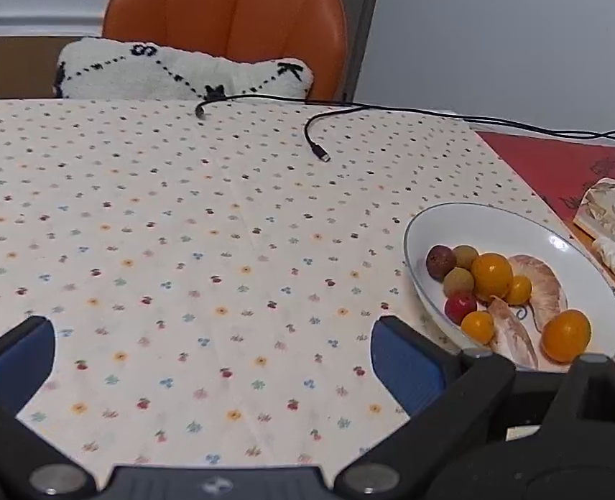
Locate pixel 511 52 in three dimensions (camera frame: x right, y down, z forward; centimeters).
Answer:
(55.3, -49.6, 126.3)

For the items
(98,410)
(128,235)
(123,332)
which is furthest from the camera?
(128,235)

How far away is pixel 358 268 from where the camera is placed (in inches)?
17.36

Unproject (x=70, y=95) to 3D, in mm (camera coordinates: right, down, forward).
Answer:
(-423, -275, 864)

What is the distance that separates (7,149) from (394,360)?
0.473 meters

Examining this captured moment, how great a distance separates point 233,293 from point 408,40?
5.118ft

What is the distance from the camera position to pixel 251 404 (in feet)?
1.024

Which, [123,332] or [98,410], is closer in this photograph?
[98,410]

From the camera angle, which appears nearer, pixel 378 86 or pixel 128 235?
pixel 128 235

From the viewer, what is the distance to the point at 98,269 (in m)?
0.368

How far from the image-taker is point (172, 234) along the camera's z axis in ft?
1.376

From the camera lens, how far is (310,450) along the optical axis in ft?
0.964

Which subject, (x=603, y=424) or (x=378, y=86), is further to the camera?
(x=378, y=86)

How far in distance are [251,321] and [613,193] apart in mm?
455

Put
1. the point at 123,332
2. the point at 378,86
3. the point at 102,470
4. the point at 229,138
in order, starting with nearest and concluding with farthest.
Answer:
the point at 102,470 < the point at 123,332 < the point at 229,138 < the point at 378,86

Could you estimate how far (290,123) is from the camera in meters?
0.641

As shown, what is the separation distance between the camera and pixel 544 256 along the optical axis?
47.5 centimetres

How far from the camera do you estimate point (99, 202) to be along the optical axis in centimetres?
43.0

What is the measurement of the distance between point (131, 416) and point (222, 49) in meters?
0.893

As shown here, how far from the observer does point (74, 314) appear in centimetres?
32.9

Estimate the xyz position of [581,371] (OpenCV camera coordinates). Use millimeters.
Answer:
(55, 25, 95)

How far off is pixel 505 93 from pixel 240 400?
1247 millimetres

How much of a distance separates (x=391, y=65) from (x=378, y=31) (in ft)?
0.566
